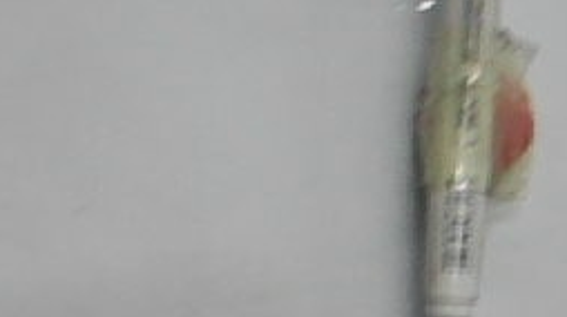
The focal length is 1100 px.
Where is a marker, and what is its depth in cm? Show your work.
Position in the image: (456, 130)
Edges: (420, 129), (491, 133)
Size in pixels = √((491 − 420)² + (133 − 129)²) = 71 px
Actual size ≈ 1.9 cm
Depth = focal length × actual size / size in pixels = 1100 × 1.9 / 71 = 29.4 cm
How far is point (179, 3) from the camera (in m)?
0.304
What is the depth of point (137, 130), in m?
0.301
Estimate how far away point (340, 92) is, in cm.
30.1
